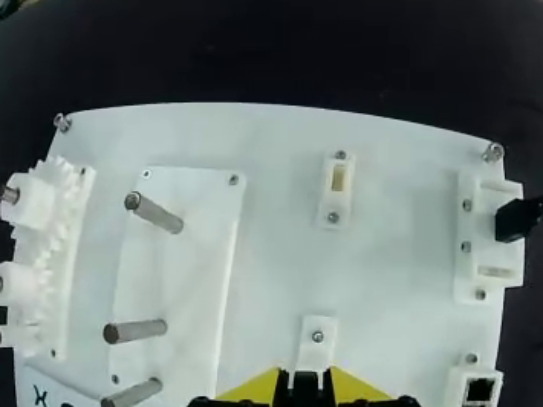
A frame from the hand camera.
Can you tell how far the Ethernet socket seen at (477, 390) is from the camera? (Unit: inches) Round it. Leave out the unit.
4
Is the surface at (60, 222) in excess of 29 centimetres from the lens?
No
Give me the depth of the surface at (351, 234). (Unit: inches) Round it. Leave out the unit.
6
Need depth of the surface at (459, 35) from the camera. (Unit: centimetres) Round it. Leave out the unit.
19
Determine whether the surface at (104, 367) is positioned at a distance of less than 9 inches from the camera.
Yes
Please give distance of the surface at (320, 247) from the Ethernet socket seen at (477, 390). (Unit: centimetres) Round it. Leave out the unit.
10
